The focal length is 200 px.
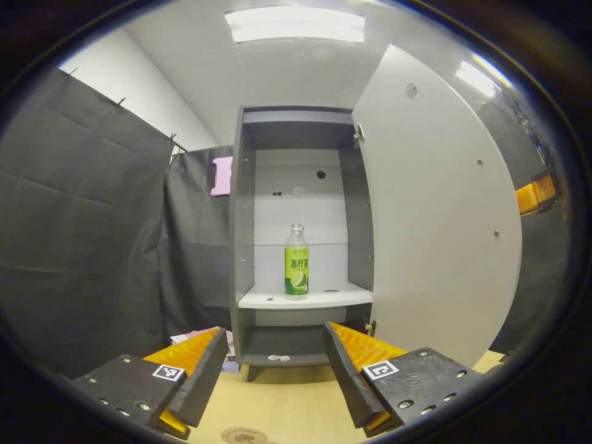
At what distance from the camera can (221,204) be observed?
46.33 inches

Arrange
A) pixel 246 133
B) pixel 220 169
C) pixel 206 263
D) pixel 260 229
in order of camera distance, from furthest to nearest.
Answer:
pixel 220 169, pixel 206 263, pixel 260 229, pixel 246 133

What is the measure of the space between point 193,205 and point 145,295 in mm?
720

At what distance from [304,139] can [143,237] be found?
1.06 m

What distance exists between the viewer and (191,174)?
4.057 feet

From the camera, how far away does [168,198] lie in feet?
3.70

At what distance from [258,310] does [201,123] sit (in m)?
2.99

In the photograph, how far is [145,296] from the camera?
2.603ft

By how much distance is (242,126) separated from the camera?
1.757 ft

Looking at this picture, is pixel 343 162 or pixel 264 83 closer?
pixel 343 162

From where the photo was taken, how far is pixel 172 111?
1608 millimetres

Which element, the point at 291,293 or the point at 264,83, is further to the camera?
the point at 264,83

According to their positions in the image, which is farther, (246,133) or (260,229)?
(260,229)

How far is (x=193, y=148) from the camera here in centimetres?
211.6

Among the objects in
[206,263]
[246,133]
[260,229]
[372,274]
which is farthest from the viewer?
[206,263]

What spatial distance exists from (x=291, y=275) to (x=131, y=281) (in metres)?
0.91

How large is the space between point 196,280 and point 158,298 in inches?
11.79

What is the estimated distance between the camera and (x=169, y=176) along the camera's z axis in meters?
1.18

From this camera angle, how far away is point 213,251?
105.8 centimetres

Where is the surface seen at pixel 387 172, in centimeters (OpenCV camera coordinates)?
(20.6, -12.3, 39.1)

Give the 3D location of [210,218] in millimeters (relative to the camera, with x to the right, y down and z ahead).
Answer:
(-526, -24, 1133)

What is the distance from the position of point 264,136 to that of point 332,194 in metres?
0.38

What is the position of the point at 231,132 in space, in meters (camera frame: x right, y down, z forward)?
(-0.994, -1.650, 2.734)
